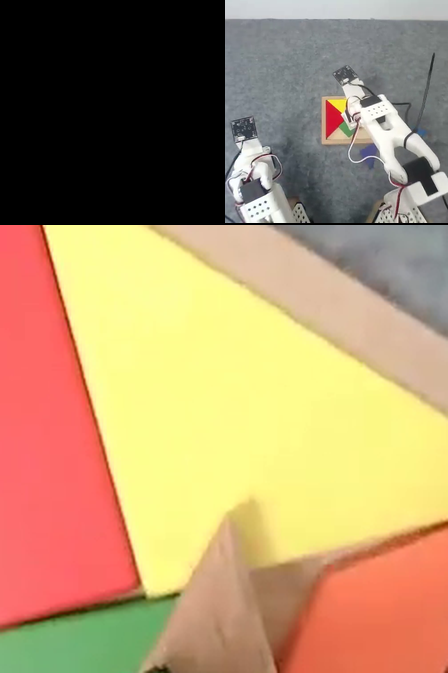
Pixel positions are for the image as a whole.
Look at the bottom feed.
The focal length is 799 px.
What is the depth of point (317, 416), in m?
0.125
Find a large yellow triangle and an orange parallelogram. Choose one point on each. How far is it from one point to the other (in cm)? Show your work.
Large yellow triangle: pixel (238, 409), depth ≈ 12.4 cm
Orange parallelogram: pixel (398, 641), depth ≈ 13.2 cm
Offset in the image plane ≈ 4.5 cm
Depth offset = 13.2 - 12.4 = 0.8 cm
Straight-line distance = sqrt(offset in the image plane^2 + depth offset^2) = sqrt(4.5^2 + 0.8^2) = 4.6 cm
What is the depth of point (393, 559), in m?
0.129
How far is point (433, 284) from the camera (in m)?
0.130
